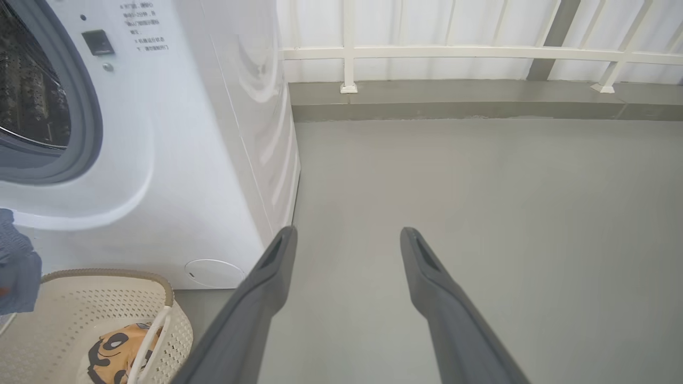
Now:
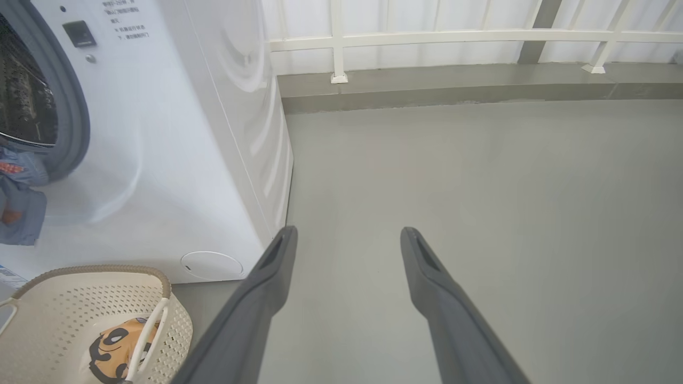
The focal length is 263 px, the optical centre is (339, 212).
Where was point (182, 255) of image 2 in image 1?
[187, 262]
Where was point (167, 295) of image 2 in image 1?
[170, 303]
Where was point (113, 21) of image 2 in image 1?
[133, 32]
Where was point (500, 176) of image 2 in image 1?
[507, 193]
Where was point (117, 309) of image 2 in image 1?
[118, 313]
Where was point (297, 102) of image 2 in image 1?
[306, 110]
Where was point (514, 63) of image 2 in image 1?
[523, 80]
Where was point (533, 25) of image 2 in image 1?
[544, 43]
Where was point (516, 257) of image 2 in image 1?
[522, 277]
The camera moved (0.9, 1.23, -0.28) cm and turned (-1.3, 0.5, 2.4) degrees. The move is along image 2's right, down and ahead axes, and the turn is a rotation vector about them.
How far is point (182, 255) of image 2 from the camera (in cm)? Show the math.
Match in image 1: (187, 262)
Lens distortion: small
With the camera's turn undone = (187, 262) rotated by (1.3, -0.5, -2.4) degrees = (187, 262)
Disparity in y = 262 - 255 = 7 px, too small to triangulate
Depth: about 46.3 cm
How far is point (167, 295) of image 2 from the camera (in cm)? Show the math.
Match in image 1: (170, 303)
Lens distortion: small
With the camera's turn undone = (170, 303) rotated by (1.3, -0.5, -2.4) degrees = (172, 304)
Disparity in y = 304 - 295 = 9 px, too small to triangulate
Depth: about 39.7 cm
